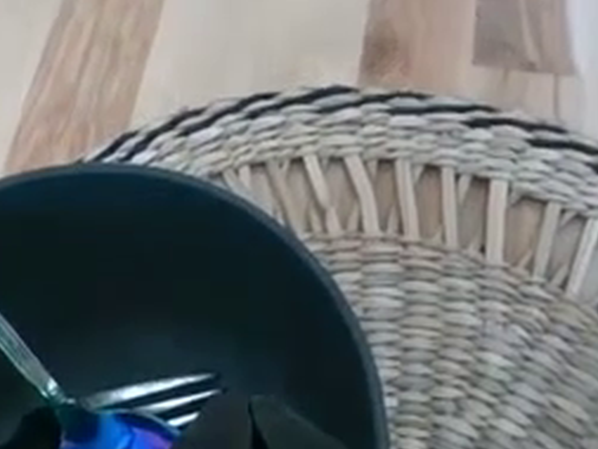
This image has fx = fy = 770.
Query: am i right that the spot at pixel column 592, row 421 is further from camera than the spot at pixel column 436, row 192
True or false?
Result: False.
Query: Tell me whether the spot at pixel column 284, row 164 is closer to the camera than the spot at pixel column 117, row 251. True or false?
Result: False.
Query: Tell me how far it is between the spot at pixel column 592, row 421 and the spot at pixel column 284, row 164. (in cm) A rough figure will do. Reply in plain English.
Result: The distance from the spot at pixel column 592, row 421 to the spot at pixel column 284, row 164 is 14 centimetres.
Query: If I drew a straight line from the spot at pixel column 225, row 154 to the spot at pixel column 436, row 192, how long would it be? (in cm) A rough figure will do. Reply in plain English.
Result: distance from the spot at pixel column 225, row 154 to the spot at pixel column 436, row 192 is roughly 8 centimetres
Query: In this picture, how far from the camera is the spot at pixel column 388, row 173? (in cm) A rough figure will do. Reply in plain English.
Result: The camera is separated from the spot at pixel column 388, row 173 by 30 centimetres.
